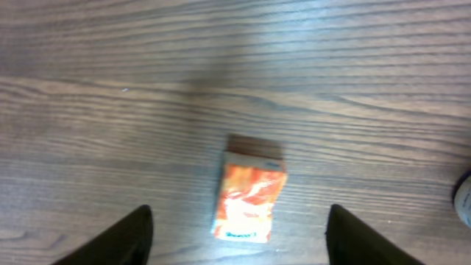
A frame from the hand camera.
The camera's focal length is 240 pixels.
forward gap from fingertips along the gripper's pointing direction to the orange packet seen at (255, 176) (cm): 8
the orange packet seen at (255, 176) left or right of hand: right
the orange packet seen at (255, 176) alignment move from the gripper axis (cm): right by 2, down by 4
